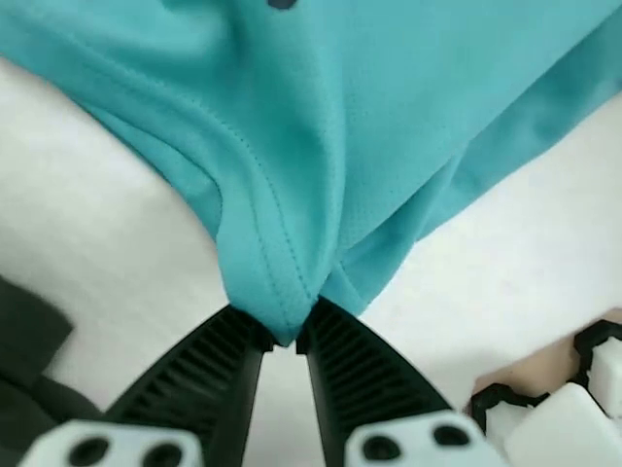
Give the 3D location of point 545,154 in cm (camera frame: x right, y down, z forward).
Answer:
(8.4, -2.8, 15.7)

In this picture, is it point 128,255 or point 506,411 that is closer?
point 128,255

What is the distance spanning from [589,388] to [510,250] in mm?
88

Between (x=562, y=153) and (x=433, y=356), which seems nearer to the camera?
(x=562, y=153)

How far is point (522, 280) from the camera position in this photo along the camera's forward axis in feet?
0.591

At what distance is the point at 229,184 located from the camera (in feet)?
0.454

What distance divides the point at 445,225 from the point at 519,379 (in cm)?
9.8

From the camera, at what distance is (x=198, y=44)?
12.6 centimetres

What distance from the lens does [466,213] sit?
16.5 centimetres

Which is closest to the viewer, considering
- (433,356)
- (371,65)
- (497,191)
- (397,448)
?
(397,448)

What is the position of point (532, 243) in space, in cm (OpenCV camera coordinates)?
(8.7, 0.4, 17.3)

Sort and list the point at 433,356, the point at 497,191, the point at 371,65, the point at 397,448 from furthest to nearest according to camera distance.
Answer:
the point at 433,356 > the point at 497,191 > the point at 371,65 > the point at 397,448

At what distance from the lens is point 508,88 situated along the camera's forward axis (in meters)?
0.134

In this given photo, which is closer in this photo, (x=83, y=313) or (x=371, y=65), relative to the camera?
(x=371, y=65)

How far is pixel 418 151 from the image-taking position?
5.36 inches

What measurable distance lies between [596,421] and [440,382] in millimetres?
61

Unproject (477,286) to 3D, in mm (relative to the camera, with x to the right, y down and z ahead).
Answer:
(68, 21, 180)

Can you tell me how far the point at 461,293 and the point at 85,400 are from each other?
0.547ft

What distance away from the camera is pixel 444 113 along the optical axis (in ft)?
0.440

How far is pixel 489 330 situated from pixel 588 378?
0.192 feet

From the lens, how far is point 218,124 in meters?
0.135

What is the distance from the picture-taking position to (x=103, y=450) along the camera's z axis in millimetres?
72

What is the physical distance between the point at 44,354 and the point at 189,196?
8.6cm
